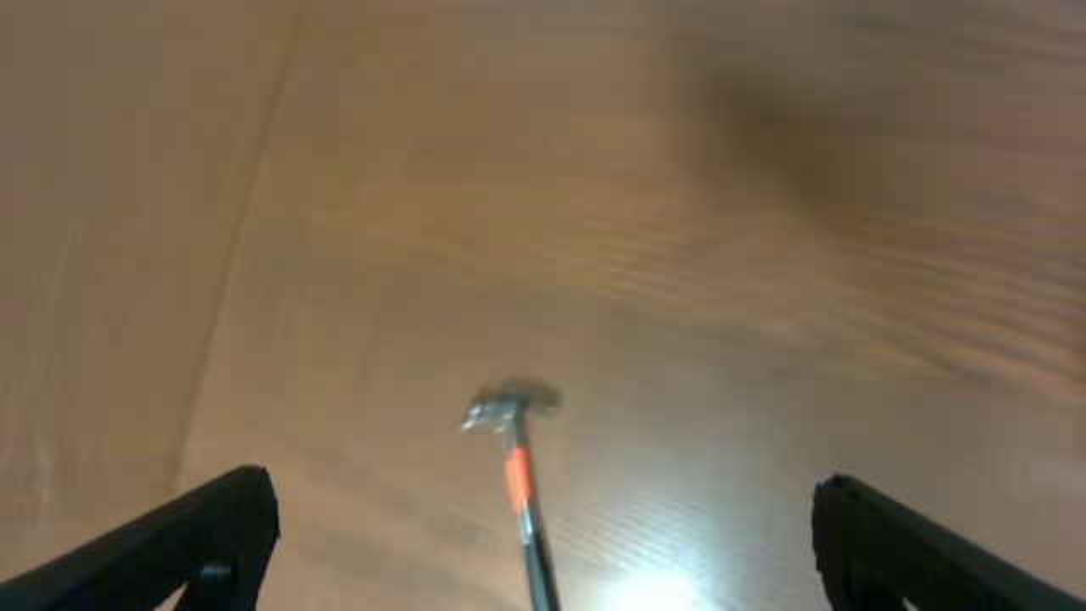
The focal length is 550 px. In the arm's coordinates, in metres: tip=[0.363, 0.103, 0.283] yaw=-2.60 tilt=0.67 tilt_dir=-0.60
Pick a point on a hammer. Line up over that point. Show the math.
Hammer: pixel (499, 408)
Where the gripper would land: (680, 416)
Offset right in the image ≈ -0.130 m
Offset up in the image ≈ 0.003 m
Image right, in the arm's axes = (cos(yaw), sin(yaw)) = (cos(-2.60), sin(-2.60)) = (-0.857, -0.516)
Image up, in the arm's axes = (-sin(yaw), cos(yaw)) = (0.516, -0.857)
Move = offset right · image right + offset up · image up = -0.130 · (-0.857, -0.516) + 0.003 · (0.516, -0.857) = (0.113, 0.065) m
Target = tip + move = (0.363, 0.103) + (0.113, 0.065) = (0.476, 0.168) m
Length of the move = √(0.113² + 0.065²) = 0.130 m
Lined up before the move (within 0.02 m)? 0.130 ≥ 0.02, so no
